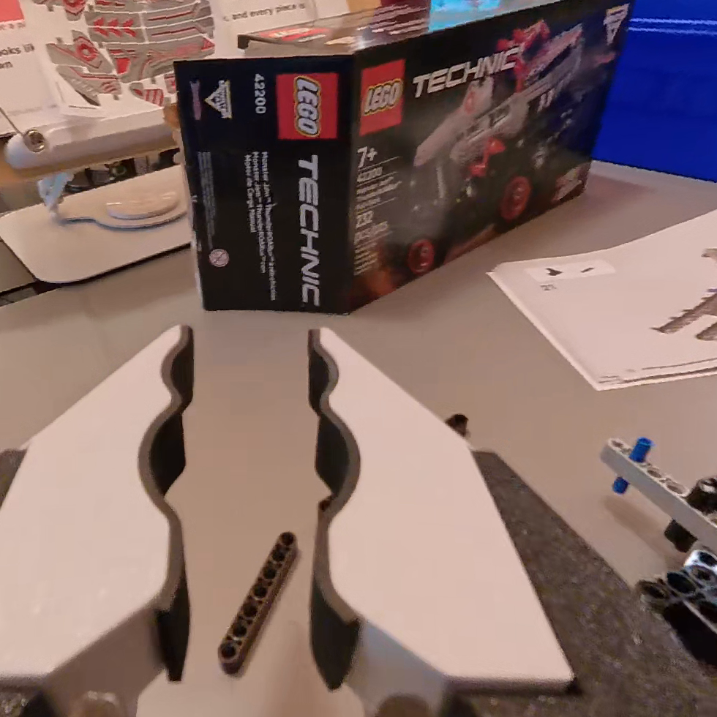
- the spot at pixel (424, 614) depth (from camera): 7 cm.
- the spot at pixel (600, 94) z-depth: 47 cm.
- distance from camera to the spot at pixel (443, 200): 38 cm.
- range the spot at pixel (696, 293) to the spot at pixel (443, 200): 15 cm.
